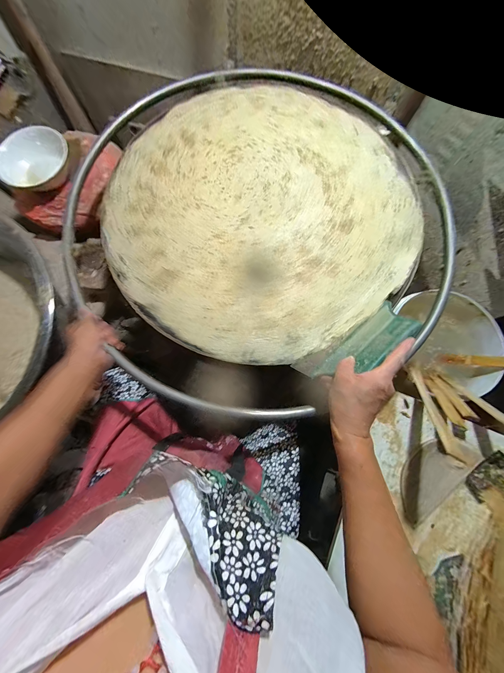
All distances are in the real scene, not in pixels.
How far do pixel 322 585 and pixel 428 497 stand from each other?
472 millimetres

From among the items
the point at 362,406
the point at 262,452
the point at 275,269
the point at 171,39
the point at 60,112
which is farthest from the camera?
the point at 60,112

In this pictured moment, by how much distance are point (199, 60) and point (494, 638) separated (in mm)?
1558

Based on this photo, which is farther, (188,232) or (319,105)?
(319,105)

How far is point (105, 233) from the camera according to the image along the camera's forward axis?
1.573 ft

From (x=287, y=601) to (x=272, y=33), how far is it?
110.1 centimetres

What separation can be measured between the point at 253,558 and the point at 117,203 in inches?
23.63

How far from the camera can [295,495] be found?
0.454 m

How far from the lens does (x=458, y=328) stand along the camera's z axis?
2.227 feet

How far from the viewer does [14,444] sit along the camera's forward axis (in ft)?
1.009

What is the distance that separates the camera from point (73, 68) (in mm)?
834

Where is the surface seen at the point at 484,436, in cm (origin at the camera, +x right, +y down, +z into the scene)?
(53.7, 23.1, 56.3)

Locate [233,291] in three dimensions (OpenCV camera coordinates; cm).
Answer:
(-3.5, -8.4, 45.2)

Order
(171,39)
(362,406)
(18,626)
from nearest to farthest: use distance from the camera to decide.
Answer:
(18,626)
(362,406)
(171,39)

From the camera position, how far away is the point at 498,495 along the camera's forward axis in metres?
0.520

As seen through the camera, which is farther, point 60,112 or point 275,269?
point 60,112

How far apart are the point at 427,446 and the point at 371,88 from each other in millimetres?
950

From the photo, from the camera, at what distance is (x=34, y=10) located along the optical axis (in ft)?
2.287

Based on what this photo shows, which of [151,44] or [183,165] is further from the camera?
[151,44]

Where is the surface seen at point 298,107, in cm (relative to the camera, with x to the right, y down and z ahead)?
(10.6, -52.0, 55.5)

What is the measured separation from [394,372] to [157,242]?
460 mm

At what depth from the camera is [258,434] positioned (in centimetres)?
55.5

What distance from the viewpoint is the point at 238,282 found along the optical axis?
17.98 inches
